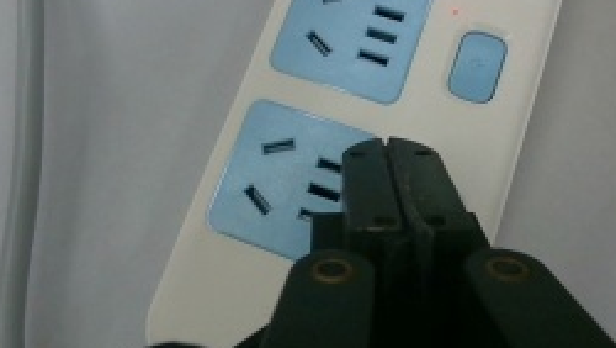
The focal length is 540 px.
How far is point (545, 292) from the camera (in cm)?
6.7
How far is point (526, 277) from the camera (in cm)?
7.0
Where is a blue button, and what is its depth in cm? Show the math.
Location: (481, 48)
Opposite edges: (467, 100), (486, 36)
Size in pixels = √((486 − 467)² + (100 − 36)²) = 67 px
True size ≈ 1.8 cm
Depth = focal length × true size ÷ size in pixels = 540 × 1.8 ÷ 67 = 14.5 cm
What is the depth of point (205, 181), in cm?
13.2
